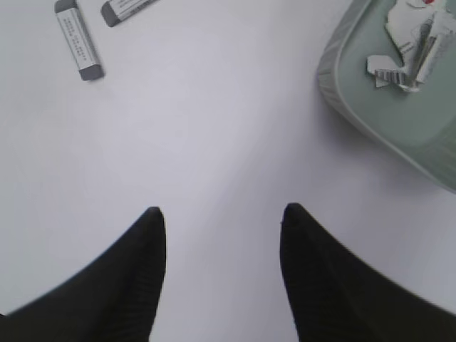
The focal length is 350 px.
Prompt: With 20 inches more along my pointing direction, would I still be short of the waste paper at pixel column 407, row 49? Return a boolean.
Response: false

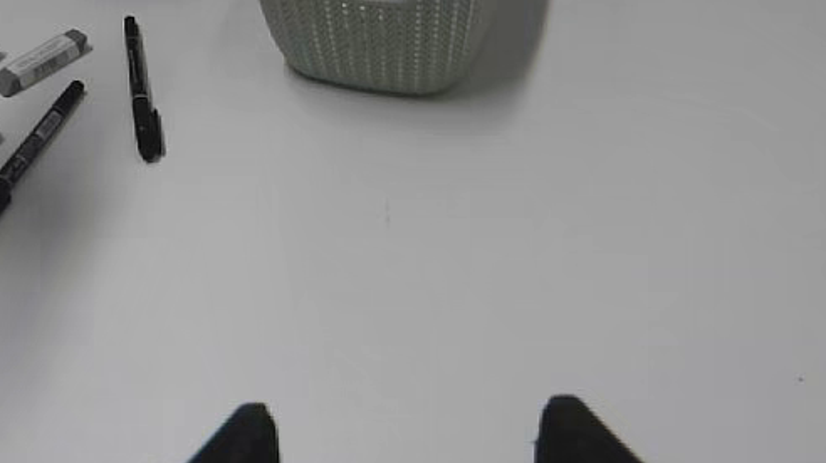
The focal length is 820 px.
Prompt: With 10 inches more along my pointing direction, would I still be short of the basket at pixel column 385, row 9? Return a boolean.
Response: true

